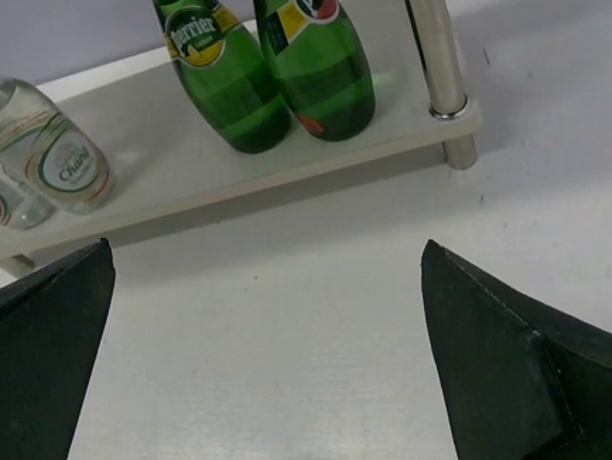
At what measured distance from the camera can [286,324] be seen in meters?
0.44

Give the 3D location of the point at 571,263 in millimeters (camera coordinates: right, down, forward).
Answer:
(182, 23, 388)

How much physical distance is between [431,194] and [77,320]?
0.37m

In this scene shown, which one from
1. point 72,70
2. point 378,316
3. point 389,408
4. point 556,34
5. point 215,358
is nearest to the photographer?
point 389,408

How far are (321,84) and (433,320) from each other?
27.2cm

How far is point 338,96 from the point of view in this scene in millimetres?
393

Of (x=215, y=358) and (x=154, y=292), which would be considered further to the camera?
(x=154, y=292)

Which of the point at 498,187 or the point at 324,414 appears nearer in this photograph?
the point at 324,414

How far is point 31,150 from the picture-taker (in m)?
0.43

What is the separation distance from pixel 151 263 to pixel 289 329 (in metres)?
0.17

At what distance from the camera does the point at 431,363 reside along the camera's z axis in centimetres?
38.8

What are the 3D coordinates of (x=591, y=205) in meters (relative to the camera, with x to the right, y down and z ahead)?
(0.205, -0.018, 0.405)

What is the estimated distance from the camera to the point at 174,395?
44.4 centimetres

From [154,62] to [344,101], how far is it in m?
0.41

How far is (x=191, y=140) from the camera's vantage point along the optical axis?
0.50 metres

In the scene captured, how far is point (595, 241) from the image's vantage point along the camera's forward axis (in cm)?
39.0

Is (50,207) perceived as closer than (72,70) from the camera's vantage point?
Yes

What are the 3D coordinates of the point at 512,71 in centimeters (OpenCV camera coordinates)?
(18.4, -14.2, 49.3)

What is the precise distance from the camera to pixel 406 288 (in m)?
0.42

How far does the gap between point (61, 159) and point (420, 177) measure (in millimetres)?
297

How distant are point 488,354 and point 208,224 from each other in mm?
444

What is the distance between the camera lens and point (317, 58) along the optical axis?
0.37 metres

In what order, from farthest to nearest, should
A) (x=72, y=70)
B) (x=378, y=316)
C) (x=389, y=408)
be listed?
(x=72, y=70), (x=378, y=316), (x=389, y=408)
